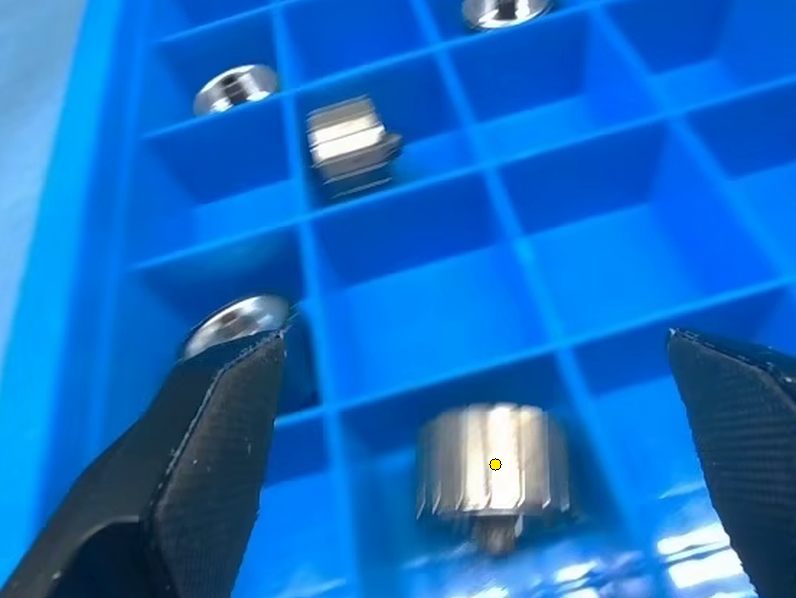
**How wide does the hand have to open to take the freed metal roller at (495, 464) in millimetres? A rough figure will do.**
Around 32 mm across.

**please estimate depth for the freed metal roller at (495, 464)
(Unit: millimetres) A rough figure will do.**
I'd estimate 119 mm.

